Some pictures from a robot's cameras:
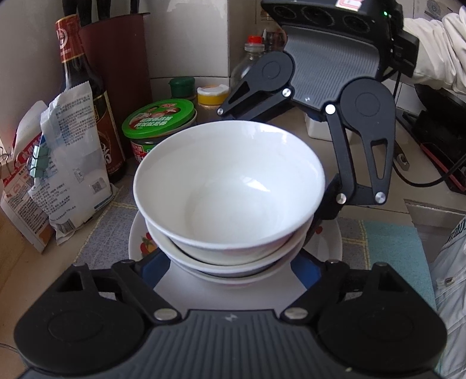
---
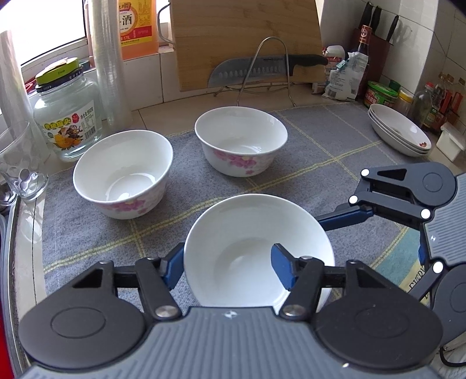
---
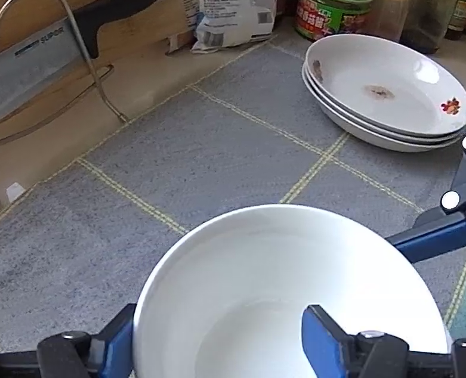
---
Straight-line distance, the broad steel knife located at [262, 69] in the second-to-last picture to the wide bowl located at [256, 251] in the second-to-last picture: 0.336 m.
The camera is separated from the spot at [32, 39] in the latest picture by 0.301 m.
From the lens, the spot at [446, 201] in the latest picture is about 0.157 m away.
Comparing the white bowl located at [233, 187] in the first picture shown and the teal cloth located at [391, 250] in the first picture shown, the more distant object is the teal cloth.
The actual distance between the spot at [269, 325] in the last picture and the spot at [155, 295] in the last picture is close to 0.053 m.
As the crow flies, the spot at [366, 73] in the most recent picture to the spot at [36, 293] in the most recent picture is 0.397 m.
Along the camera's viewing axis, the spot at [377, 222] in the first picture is 0.240 m out.
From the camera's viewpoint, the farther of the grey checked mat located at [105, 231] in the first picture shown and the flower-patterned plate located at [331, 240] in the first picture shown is the grey checked mat.
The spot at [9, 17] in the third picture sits 0.286 m from the camera.
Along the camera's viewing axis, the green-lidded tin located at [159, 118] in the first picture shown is 0.266 m out.
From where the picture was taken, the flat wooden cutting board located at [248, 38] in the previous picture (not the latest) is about 0.319 m away.
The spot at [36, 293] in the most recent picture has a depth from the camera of 0.270 m.
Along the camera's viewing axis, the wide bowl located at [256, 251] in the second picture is 0.172 m out.
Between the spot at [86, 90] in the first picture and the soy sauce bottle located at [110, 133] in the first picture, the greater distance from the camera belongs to the soy sauce bottle located at [110, 133] in the first picture.
